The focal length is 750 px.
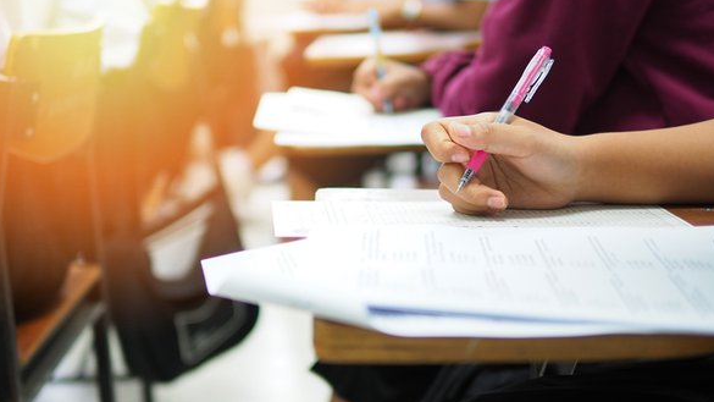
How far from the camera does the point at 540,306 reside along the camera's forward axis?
18.3 inches

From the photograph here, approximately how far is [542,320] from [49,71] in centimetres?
80

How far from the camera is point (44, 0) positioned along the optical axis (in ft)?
4.92

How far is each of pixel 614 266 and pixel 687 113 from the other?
37 centimetres

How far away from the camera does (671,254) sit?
1.83 ft

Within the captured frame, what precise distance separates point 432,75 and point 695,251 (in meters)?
0.84

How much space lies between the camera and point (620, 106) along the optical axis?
92 cm

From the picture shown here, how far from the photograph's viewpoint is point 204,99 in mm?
2484

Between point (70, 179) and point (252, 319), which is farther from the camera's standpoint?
point (252, 319)

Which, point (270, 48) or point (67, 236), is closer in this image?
point (67, 236)

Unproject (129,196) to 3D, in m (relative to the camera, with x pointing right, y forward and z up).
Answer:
(-0.52, 1.70, 0.01)

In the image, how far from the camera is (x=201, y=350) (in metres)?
1.85

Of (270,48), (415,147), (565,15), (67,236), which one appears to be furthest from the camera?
(270,48)

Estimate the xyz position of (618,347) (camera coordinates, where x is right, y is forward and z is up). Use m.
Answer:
(0.16, 0.46, -0.09)

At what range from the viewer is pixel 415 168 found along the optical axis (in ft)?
11.7

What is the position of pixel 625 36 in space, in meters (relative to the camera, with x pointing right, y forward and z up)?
(0.31, 0.86, 0.19)

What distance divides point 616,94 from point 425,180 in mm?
2400

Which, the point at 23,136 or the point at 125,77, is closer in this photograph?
the point at 23,136

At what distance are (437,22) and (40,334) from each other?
1852mm

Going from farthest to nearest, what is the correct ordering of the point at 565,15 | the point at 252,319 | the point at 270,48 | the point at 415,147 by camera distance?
the point at 270,48
the point at 252,319
the point at 415,147
the point at 565,15

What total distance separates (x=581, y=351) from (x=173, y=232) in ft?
6.37

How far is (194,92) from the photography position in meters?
2.20

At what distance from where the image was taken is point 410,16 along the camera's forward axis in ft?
8.60
